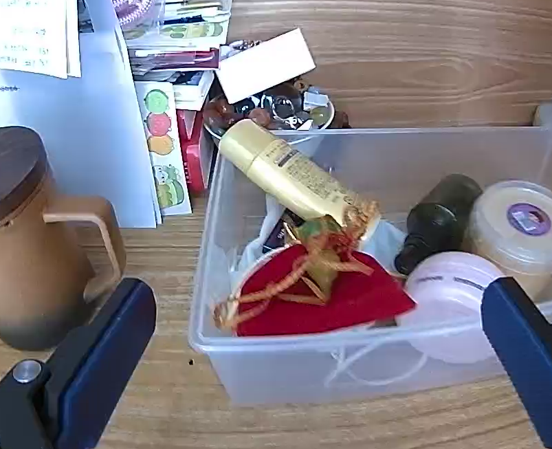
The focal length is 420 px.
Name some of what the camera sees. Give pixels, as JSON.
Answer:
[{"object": "clear plastic bin", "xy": [458, 368]}]

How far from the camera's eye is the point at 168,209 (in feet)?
1.074

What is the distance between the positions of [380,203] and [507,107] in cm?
22.1

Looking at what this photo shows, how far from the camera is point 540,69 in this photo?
370 mm

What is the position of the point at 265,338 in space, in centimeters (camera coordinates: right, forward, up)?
(-0.5, 16.5, -4.6)

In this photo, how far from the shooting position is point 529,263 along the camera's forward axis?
7.69 inches

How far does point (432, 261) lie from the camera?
0.207 m

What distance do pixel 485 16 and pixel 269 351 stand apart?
1.202 feet

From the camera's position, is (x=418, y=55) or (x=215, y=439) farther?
(x=418, y=55)

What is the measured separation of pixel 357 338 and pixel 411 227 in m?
0.125

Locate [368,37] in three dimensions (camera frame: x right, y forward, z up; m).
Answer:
(0.083, 0.354, 0.171)

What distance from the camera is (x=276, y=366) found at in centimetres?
17.9

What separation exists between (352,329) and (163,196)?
7.78 inches

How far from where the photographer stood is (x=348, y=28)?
349 millimetres

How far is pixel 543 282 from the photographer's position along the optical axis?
8.01 inches

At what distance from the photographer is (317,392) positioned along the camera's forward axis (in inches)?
8.10

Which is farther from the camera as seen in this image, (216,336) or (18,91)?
(18,91)

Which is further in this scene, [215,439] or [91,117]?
[91,117]
